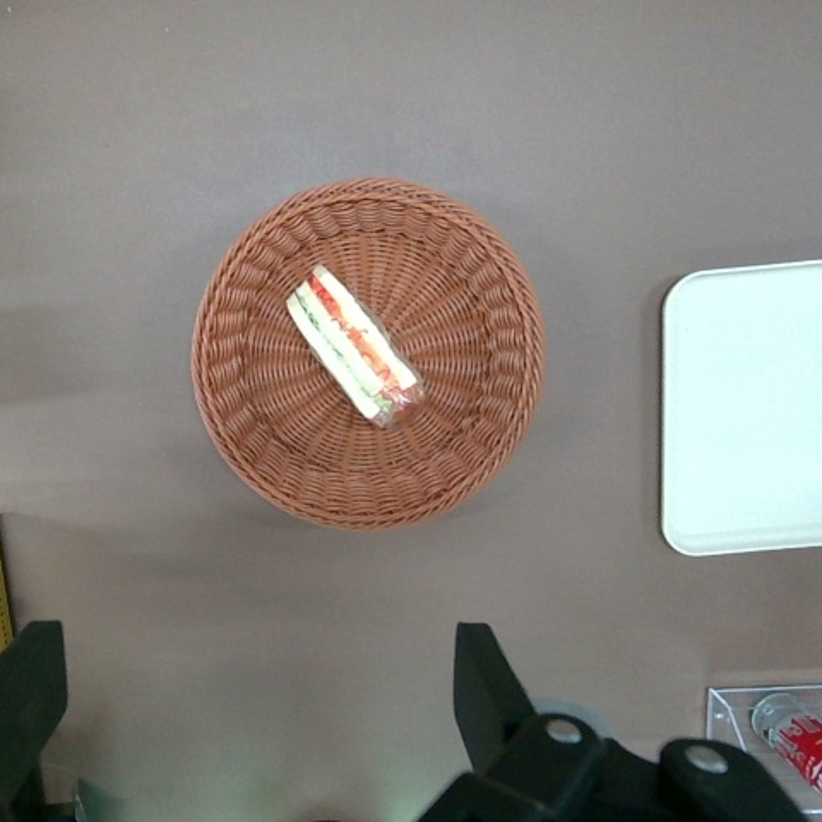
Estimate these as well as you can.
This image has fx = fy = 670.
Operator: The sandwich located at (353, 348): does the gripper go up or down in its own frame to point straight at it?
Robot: Up
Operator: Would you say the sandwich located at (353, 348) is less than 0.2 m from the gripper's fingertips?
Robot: No
